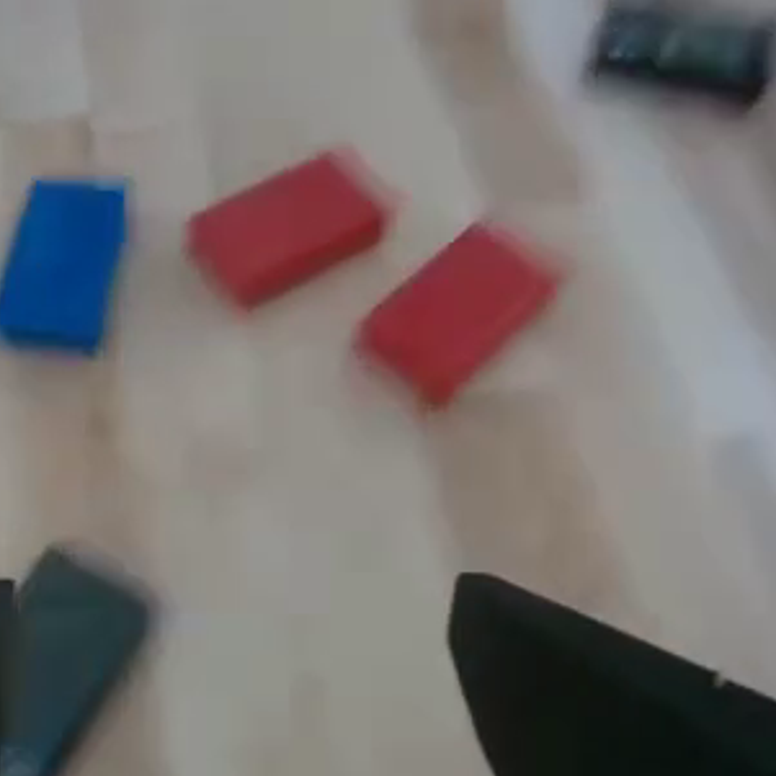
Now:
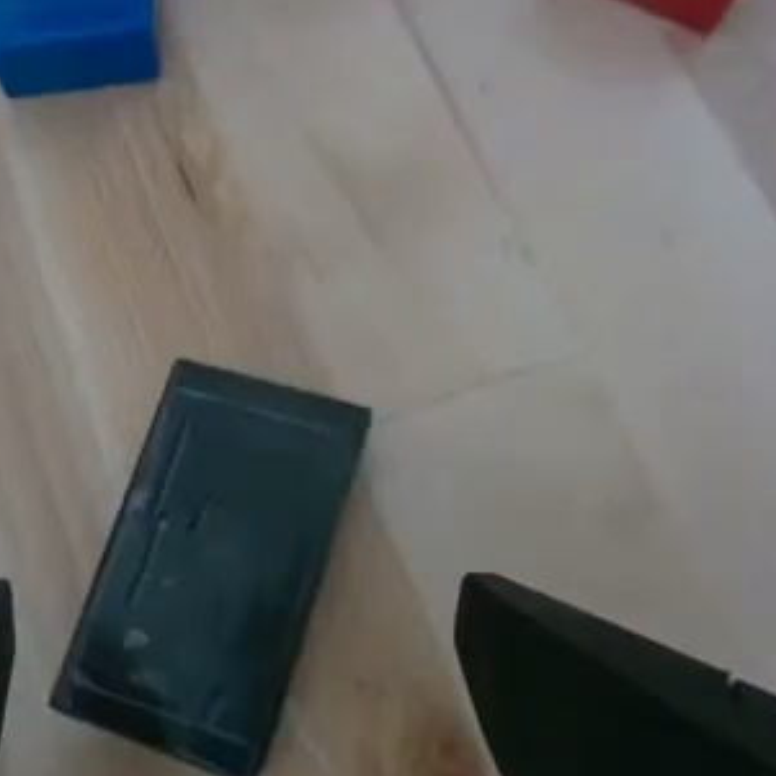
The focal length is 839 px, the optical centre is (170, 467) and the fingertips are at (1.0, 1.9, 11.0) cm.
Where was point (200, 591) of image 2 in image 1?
[36, 687]
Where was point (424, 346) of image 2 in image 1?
[208, 571]
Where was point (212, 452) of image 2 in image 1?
[48, 608]
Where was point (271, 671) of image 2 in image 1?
[56, 750]
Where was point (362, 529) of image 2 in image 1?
[135, 684]
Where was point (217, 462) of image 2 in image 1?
[50, 616]
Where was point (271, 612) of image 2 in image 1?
[63, 715]
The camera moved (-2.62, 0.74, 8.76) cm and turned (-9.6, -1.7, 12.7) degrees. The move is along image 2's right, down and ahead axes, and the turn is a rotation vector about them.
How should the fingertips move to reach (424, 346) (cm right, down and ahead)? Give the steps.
Same point in image 1: (208, 571)
Lens distortion: small
Corrected for the turn = (208, 571) rotated by (9.6, 1.7, -12.7) degrees = (239, 417)
Shift in x = 239 - 424 = -185 px
Pixels from centre = 239 - 170 = 69 px
Depth = (focal length * move right - pixels from centre * move ahead) / shift = (839 * (-2.62) - 69 * 8.76) / (-185) = (-2198.18 - 604.44) / (-185) = -2802.62 / (-185) = 15.1 cm
Right of the camera = (x - centre x) * depth / focal length = (424 - 170) * 15.1 / 839 = 4.6 cm
Down from the camera = (y - centre y) * depth / focal length = (346 - 467) * 15.1 / 839 = -2.2 cm
Offset = (right, down, depth) - fingertips = (4.6, -2.2, 15.1) - (1.0, 1.9, 11.0) = (3.6, -4.1, 4.1) cm
Would the fingertips close on that exact spot? no
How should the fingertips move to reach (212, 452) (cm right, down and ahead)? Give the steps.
Same point in image 1: (48, 608)
Lens distortion: small
Corrected for the turn = (48, 608) rotated by (9.6, 1.7, -12.7) degrees = (93, 487)
Shift in x = 93 - 212 = -119 px
Pixels from centre = 93 - 170 = -77 px
Depth = (focal length * move right - pixels from centre * move ahead) / shift = (839 * (-2.62) - (-77) * 8.76) / (-119) = (-2198.18 - (-674.52)) / (-119) = -1523.66 / (-119) = 12.8 cm
Right of the camera = (x - centre x) * depth / focal length = (212 - 170) * 12.8 / 839 = 0.6 cm
Down from the camera = (y - centre y) * depth / focal length = (452 - 467) * 12.8 / 839 = -0.2 cm
Offset = (right, down, depth) - fingertips = (0.6, -0.2, 12.8) - (1.0, 1.9, 11.0) = (-0.4, -2.1, 1.8) cm
Would the fingertips close on that exact spot? no
